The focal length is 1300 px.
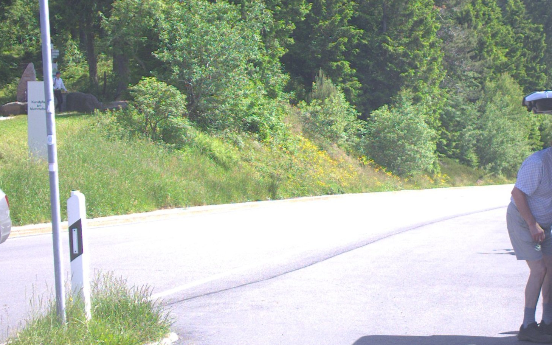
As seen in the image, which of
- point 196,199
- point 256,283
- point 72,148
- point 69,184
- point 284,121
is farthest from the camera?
point 284,121

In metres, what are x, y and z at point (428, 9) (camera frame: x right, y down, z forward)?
(9.35, -9.95, 79.42)

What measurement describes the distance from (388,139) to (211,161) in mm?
27638

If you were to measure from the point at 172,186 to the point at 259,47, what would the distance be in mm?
13599

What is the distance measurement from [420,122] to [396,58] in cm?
890

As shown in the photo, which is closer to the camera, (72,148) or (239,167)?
(72,148)

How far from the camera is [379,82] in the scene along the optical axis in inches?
3129

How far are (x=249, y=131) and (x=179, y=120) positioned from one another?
30.2 ft

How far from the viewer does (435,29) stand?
3136 inches

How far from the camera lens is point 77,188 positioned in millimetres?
34887

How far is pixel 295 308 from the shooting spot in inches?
481

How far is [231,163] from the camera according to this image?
4840 cm

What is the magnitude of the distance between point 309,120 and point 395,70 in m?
15.0

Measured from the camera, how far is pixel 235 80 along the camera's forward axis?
51.2m

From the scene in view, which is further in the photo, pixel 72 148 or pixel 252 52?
pixel 252 52

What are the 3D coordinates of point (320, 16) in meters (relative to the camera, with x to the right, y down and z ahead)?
(2.63, -9.19, 77.01)

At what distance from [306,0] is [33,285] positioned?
2272 inches

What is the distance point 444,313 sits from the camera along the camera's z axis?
11965mm

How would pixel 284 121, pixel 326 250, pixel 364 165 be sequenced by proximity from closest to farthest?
pixel 326 250, pixel 284 121, pixel 364 165

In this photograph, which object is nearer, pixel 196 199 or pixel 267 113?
pixel 196 199

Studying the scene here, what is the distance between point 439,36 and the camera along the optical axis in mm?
79820

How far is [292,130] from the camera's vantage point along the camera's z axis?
58.9 m

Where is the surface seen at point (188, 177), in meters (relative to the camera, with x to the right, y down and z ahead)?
(-2.92, 0.18, 43.04)
